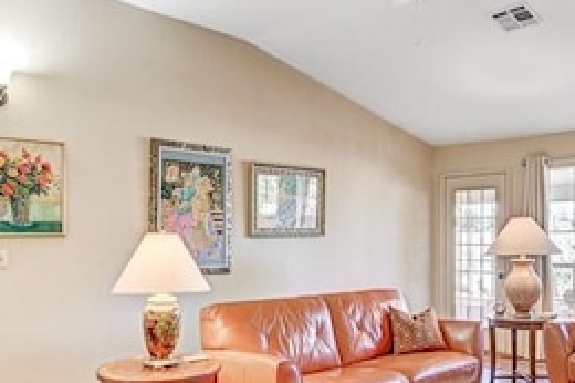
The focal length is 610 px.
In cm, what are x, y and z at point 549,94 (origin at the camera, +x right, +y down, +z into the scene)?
(239, -87, 539)

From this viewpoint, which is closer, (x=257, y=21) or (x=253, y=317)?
(x=253, y=317)

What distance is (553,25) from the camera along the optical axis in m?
4.32

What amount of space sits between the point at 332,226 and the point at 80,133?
2663mm

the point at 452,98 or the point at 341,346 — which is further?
the point at 452,98

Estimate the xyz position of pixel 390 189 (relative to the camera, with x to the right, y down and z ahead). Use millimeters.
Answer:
(1190, -8, 6820)

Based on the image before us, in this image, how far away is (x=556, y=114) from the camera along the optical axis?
578 centimetres

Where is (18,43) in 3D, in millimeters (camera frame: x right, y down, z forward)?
(-1720, -945, 4242)

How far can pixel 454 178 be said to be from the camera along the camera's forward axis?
7.14m

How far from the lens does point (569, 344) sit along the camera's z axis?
4368 mm

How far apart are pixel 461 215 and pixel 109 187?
13.8 ft

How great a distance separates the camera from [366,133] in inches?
259

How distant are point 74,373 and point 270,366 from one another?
1835 mm

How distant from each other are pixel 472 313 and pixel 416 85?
2858 mm

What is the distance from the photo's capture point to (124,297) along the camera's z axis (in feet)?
15.2

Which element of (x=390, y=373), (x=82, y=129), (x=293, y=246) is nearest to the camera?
(x=390, y=373)

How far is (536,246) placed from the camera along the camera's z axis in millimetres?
5133

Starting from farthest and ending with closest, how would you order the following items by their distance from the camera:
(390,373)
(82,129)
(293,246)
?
(293,246), (82,129), (390,373)

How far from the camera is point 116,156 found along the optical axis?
184 inches

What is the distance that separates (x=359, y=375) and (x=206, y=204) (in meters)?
2.10

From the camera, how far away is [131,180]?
15.5 ft

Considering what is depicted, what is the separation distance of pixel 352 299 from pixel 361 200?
2.15 meters

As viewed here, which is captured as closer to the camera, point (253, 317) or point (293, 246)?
point (253, 317)
